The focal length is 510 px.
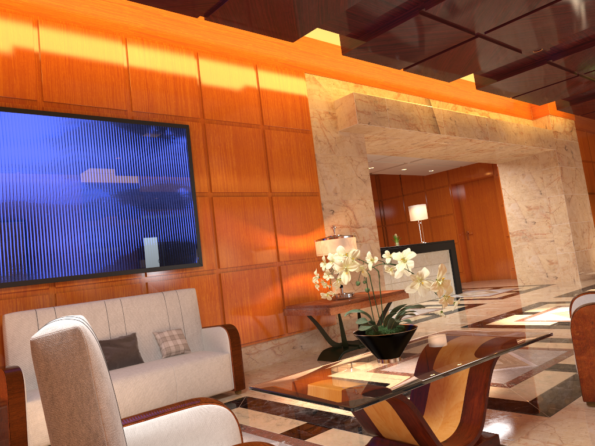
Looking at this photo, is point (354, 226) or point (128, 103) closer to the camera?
point (128, 103)

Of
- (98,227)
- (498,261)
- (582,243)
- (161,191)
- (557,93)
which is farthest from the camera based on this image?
(498,261)

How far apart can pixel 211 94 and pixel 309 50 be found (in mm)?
1810

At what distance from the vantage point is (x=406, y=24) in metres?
5.18

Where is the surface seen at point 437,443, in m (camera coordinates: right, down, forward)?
(0.63, 1.09, 2.32)

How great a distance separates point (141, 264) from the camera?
4.71m

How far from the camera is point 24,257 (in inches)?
161

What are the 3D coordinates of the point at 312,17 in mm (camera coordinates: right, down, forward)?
(138, -1719, 4789)

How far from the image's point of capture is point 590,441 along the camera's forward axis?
8.33ft

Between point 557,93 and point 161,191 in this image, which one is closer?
point 161,191

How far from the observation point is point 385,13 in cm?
509

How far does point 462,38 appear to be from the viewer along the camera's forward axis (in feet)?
18.7

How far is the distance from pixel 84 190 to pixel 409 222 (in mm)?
11868

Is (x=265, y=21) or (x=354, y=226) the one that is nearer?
(x=265, y=21)

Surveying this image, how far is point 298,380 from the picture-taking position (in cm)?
245

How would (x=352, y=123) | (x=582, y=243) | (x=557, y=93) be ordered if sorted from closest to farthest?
(x=352, y=123)
(x=557, y=93)
(x=582, y=243)

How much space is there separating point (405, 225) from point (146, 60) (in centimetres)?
1132

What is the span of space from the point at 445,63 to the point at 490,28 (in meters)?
0.91

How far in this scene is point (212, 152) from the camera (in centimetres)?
549

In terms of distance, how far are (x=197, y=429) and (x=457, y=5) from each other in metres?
4.50

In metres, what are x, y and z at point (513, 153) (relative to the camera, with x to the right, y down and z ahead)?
(4.43, -1.00, 10.54)

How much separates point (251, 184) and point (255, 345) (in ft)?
5.72

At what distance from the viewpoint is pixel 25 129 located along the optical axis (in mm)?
4256
